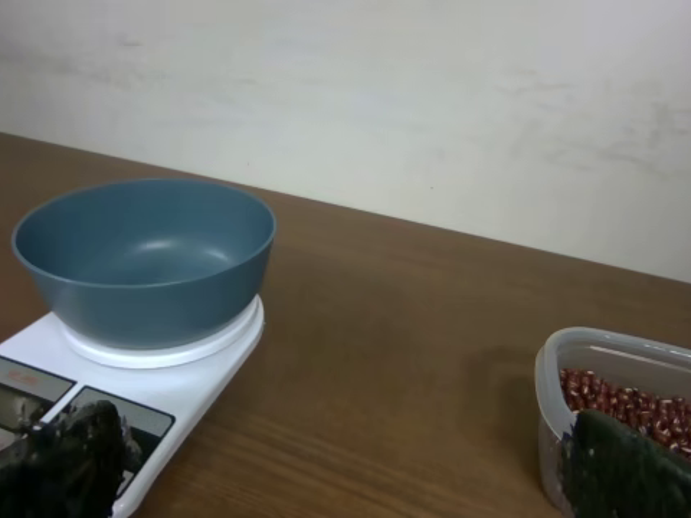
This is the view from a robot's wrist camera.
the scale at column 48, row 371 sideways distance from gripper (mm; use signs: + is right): -198
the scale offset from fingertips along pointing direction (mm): 171
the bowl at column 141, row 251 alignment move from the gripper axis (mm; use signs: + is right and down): -178, 87
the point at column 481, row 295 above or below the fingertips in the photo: above
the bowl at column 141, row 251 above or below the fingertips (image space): above
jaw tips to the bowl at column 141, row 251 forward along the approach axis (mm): 287
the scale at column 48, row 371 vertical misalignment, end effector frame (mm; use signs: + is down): 122
